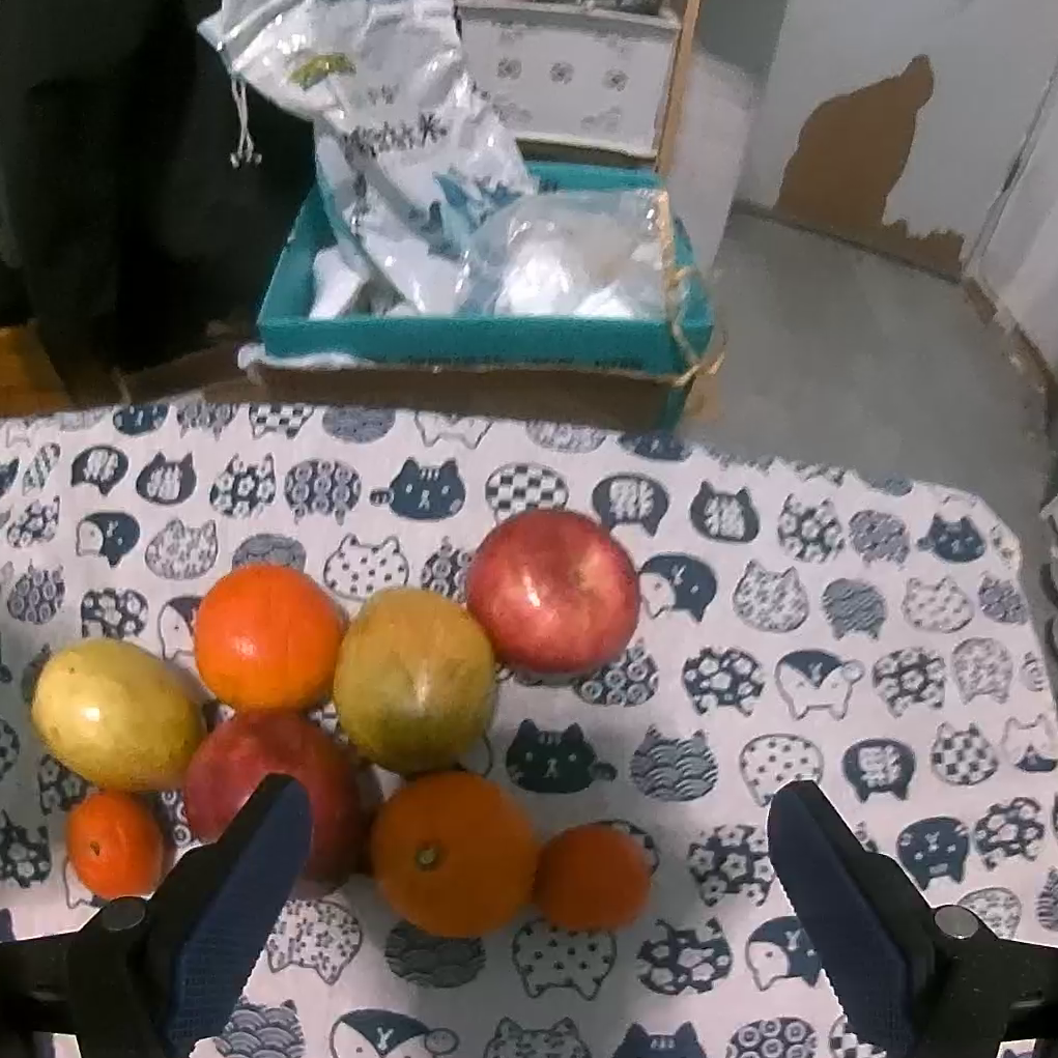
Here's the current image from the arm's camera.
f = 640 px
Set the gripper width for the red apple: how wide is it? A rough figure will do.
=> around 7 cm
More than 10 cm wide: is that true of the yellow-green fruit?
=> no
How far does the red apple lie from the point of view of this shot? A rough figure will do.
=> around 25 cm
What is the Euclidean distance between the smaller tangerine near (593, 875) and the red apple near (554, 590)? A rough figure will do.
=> around 11 cm
